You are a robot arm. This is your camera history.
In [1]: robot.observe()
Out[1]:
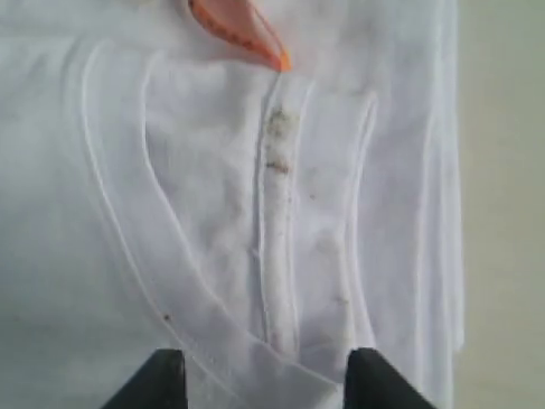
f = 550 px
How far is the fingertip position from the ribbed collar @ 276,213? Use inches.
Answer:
2.9 inches.
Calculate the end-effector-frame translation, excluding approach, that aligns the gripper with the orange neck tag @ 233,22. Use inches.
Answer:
Left: 0.4 inches, up: 3.0 inches.
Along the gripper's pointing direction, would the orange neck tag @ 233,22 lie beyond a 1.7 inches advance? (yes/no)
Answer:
Yes.
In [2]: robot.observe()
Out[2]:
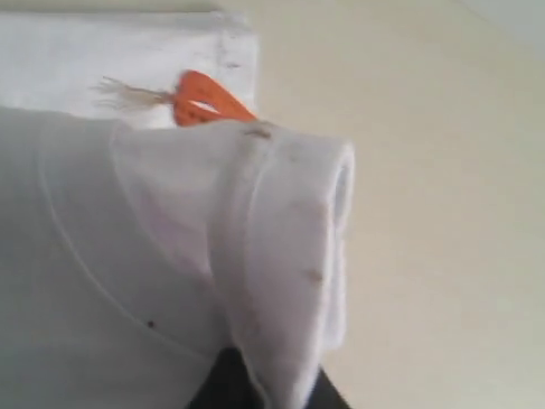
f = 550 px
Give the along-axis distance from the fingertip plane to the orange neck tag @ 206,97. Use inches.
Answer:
7.5 inches.
